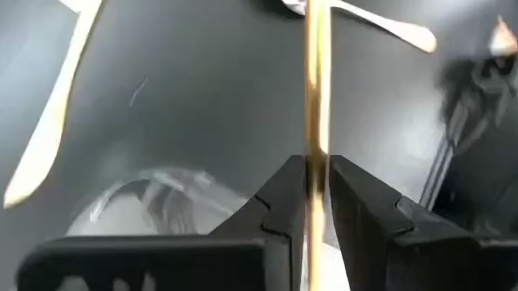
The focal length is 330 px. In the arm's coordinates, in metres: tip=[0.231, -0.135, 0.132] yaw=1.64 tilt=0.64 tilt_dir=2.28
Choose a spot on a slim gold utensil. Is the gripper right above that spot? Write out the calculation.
Slim gold utensil: at (39, 155)
Spot straight below the gripper: (207, 145)
Gap right in the picture ≈ -0.092 m
Gap up in the picture ≈ -0.002 m
Picture right, in the arm's axes = (cos(yaw), sin(yaw)) = (cos(1.64), sin(1.64)) = (-0.069, 0.998)
Picture up, in the arm's axes = (-sin(yaw), cos(yaw)) = (-0.998, -0.069)
Move = gap right · picture right + gap up · picture up = -0.092 · (-0.069, 0.998) + (-0.002) · (-0.998, -0.069) = (0.008, -0.092) m
Target = tip + move = (0.231, -0.135) + (0.008, -0.092) = (0.239, -0.227) m
Distance to move = √(0.008² + (-0.092)²) = 0.092 m
Lined up (within 0.02 m)? 0.092 ≥ 0.02, so no
